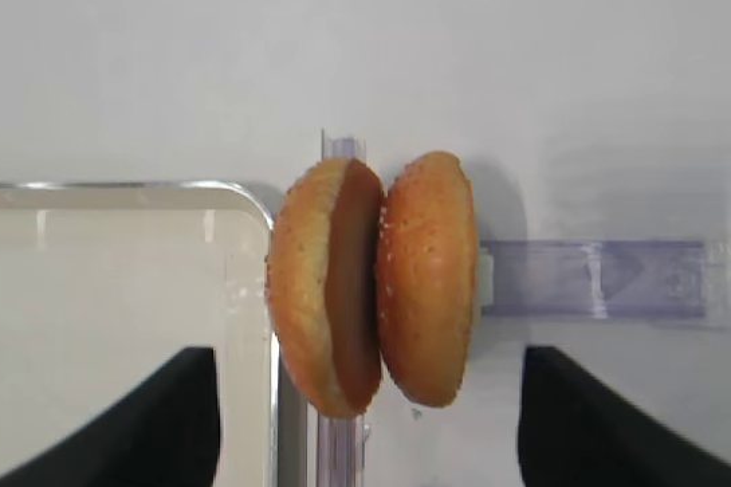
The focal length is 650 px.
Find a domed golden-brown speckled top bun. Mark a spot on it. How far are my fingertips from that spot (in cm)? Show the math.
Where the fingertips would meet: pixel (367, 389), depth: about 12.2 cm
Domed golden-brown speckled top bun: pixel (319, 282), depth: about 19.7 cm
Forward = object depth - fingertip depth = 19.7 - 12.2 = 7.5 cm
Right of the fingertips: about -1.5 cm
Down from the fingertips: about -1.7 cm
Distance = sqrt(forward^2 + right^2 + down^2) = sqrt(7.5^2 + (-1.5)^2 + (-1.7)^2) = 7.8 cm
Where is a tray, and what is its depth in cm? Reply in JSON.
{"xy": [75, 286], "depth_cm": 32.8}
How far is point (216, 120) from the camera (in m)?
0.32
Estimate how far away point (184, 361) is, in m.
0.11
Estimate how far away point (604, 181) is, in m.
0.29
